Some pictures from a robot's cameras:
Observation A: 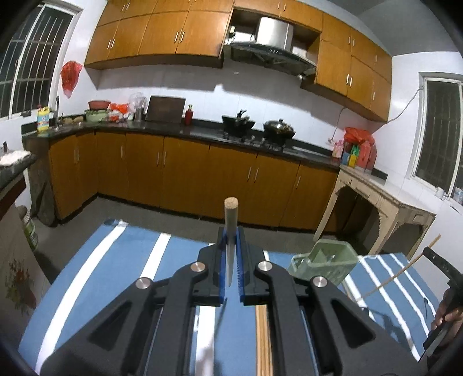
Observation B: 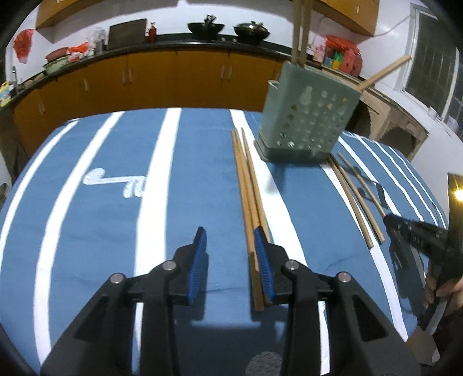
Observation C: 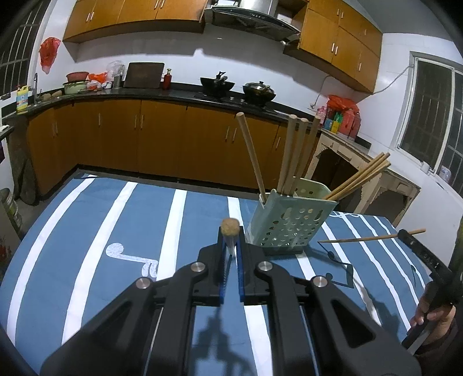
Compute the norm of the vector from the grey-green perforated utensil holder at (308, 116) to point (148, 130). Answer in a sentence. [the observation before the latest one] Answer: That's roughly 0.25 m.
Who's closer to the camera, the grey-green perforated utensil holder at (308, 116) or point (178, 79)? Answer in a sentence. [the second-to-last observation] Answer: The grey-green perforated utensil holder at (308, 116) is in front.
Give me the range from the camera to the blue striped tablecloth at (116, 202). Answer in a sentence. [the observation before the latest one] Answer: The depth is 0.17 m.
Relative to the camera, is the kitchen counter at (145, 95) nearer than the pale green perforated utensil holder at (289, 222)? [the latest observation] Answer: no
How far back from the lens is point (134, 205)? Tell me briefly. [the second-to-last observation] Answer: About 0.17 m from the camera.
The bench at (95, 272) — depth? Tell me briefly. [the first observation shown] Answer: Estimated at 0.26 m.
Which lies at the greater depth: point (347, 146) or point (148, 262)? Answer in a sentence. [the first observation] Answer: Point (347, 146) is the more distant one.
